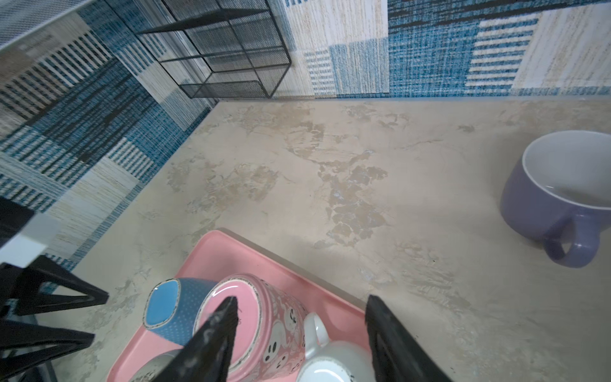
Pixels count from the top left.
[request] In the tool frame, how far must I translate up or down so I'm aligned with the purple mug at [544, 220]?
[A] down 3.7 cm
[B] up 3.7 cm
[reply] A
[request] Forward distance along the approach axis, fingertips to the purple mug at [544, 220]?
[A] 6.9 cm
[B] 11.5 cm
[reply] B
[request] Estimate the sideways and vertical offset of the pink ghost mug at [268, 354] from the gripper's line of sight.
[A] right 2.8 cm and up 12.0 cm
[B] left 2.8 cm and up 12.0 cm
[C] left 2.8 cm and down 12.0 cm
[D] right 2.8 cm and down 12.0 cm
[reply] C
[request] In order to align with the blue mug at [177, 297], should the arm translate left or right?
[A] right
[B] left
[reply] B
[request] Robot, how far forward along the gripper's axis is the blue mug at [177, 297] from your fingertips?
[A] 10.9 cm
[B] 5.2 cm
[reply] A
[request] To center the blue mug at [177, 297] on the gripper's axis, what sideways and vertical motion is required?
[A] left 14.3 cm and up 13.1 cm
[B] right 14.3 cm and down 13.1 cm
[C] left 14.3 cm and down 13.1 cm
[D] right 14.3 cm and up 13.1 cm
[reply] C
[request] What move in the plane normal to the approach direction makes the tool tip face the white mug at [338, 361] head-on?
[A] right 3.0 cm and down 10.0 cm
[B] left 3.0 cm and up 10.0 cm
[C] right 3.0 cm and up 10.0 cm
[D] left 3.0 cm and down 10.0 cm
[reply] A
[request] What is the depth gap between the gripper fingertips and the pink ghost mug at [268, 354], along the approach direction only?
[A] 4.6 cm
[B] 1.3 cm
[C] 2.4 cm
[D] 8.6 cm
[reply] A
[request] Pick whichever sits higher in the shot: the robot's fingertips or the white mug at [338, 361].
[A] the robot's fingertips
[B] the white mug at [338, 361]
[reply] A
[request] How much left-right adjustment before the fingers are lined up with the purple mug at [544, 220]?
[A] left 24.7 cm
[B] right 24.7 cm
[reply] B
